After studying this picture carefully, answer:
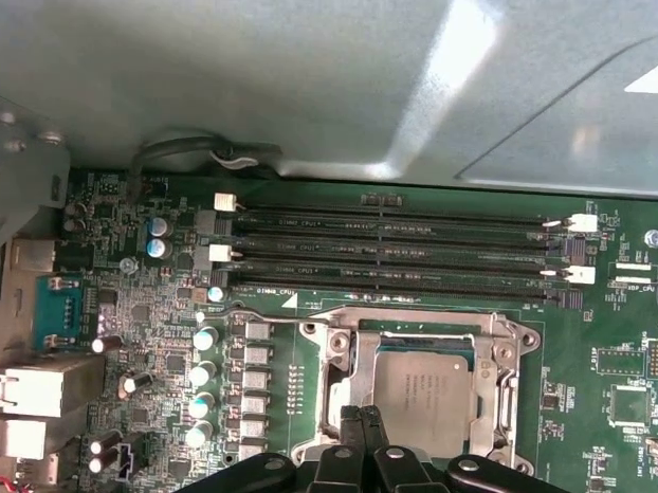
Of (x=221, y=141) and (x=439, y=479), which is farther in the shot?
(x=221, y=141)

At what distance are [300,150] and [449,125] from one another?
0.212 feet

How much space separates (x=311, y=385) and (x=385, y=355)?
0.04 m

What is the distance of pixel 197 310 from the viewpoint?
18.3cm

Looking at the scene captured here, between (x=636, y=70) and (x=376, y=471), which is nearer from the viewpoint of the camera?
(x=636, y=70)

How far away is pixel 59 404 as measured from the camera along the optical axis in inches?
6.08

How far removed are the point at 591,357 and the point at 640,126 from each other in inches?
4.49

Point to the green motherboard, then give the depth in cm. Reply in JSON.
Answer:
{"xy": [584, 345], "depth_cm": 17.8}

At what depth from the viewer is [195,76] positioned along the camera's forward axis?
101 millimetres

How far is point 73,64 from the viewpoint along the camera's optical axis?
96 mm

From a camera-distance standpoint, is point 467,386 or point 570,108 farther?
point 467,386

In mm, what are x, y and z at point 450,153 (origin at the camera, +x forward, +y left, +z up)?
(137, -39, 30)

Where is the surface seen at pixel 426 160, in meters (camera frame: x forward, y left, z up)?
(0.147, -0.034, 0.030)

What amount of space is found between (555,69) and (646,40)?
1.4cm

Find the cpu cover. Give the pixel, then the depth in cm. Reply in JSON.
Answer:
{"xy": [492, 389], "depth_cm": 17.1}

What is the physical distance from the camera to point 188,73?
99mm

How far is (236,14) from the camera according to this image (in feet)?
0.24

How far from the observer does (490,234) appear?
0.18 meters

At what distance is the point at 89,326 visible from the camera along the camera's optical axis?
0.18 m
